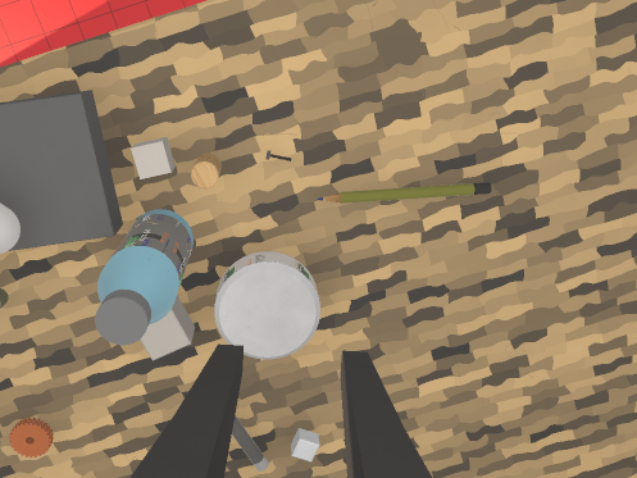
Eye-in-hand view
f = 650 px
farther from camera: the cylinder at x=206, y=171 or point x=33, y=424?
Point x=33, y=424 is deeper.

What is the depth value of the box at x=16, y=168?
Close to 46.4 centimetres.

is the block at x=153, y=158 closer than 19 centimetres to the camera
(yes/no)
no

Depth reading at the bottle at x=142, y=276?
About 39.5 centimetres from the camera.

